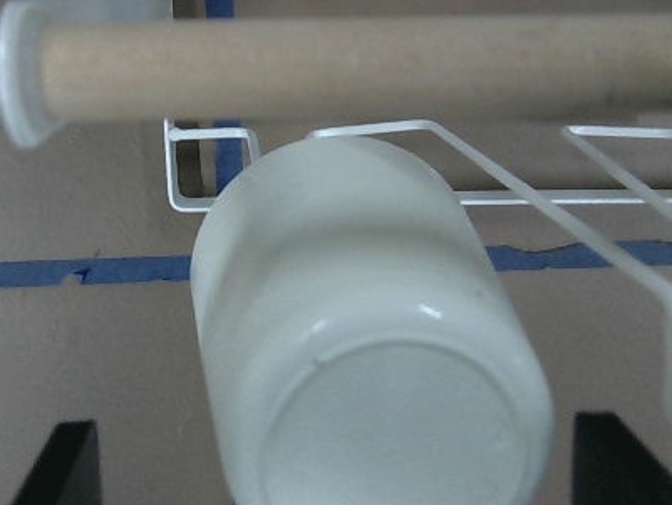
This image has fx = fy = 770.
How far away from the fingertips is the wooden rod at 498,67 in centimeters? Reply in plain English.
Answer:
Roughly 9.4cm.
